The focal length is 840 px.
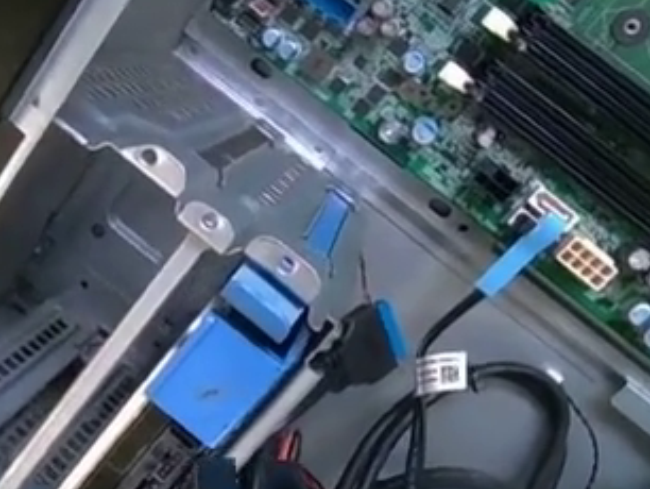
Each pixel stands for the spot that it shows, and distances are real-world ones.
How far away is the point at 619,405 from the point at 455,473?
0.065 m

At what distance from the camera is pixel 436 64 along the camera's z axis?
0.303 m

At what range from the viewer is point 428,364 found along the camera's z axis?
0.303 meters

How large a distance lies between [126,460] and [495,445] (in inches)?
7.55

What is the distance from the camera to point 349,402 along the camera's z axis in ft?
1.143

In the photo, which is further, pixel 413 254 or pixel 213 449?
pixel 413 254

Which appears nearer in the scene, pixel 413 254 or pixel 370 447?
pixel 370 447

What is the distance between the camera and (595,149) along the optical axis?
0.300m

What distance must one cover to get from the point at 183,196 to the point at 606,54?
0.182 meters

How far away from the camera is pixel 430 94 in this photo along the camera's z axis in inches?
12.03

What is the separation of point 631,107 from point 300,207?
0.122m

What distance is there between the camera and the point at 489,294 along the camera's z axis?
30.3 centimetres

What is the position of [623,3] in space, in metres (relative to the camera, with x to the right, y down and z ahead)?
(0.096, -0.079, 0.294)

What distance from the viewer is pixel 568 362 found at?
33.6 centimetres

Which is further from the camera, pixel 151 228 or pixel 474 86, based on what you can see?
pixel 151 228

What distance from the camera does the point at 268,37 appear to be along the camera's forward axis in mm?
299

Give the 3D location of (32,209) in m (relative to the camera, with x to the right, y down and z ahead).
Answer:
(-0.105, -0.013, 0.290)

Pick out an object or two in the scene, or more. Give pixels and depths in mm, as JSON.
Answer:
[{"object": "glossy blue latch", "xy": [228, 360], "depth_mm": 183}]
